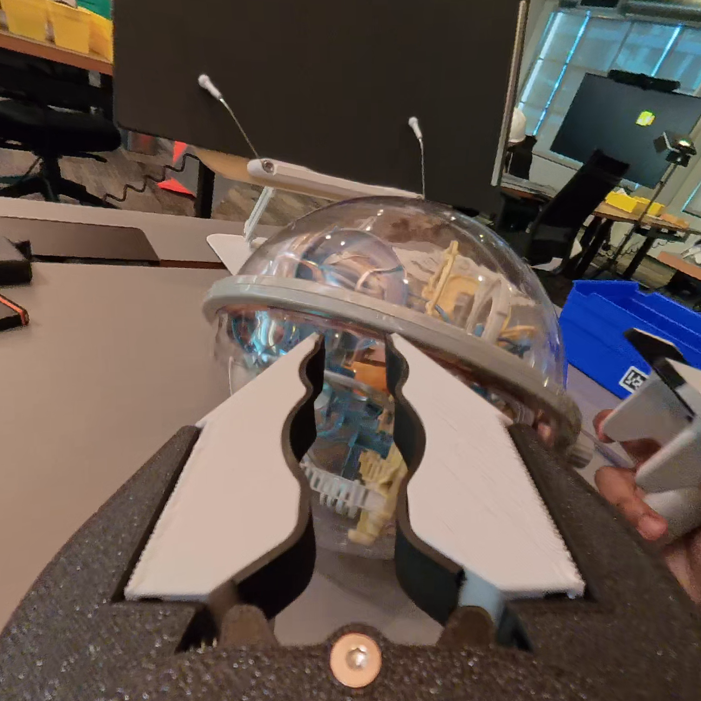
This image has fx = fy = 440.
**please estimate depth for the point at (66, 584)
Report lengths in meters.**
About 0.062 m.

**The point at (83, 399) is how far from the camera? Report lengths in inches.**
About 12.4 in.

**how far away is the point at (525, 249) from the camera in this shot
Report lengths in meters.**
About 2.355 m.

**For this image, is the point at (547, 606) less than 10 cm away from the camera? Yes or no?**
Yes.

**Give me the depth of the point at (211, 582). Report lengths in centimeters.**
About 6.2 cm.

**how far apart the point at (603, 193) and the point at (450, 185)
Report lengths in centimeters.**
About 223.2 cm.

